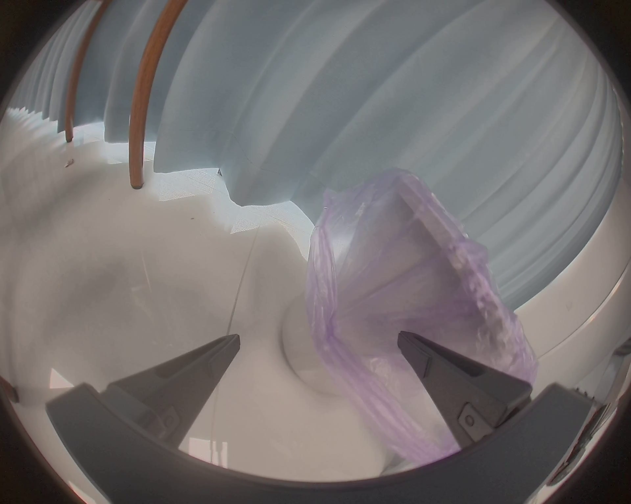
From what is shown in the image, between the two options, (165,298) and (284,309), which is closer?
(165,298)

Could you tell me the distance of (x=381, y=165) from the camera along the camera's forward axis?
12.36 inches

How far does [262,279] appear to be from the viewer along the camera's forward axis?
0.31m

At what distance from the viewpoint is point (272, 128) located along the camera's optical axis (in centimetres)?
24.6

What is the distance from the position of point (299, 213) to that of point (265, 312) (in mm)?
276

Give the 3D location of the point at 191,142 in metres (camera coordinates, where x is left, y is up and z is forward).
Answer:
(0.244, 0.217, 0.250)

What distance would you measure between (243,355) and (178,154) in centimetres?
38.5

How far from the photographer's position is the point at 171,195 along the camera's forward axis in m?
0.28

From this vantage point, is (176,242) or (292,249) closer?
(176,242)

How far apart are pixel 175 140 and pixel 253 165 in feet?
0.55

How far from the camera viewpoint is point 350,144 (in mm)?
323

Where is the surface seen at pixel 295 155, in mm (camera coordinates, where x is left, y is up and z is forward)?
(39, 188, 301)

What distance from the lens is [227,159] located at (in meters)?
0.33

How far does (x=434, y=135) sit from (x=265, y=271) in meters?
0.42

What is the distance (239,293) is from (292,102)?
323mm

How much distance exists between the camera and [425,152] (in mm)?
280

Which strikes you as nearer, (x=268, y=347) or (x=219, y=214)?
(x=268, y=347)

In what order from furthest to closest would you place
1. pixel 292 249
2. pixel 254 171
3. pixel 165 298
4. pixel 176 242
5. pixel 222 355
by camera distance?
pixel 292 249, pixel 254 171, pixel 176 242, pixel 165 298, pixel 222 355

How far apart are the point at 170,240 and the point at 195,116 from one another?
22.9 cm

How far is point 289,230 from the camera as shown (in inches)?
17.13

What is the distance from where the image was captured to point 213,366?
6.3cm

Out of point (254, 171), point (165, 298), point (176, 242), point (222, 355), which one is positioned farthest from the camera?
point (254, 171)

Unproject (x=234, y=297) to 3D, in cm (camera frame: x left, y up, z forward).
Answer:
(13.1, -7.3, 25.4)
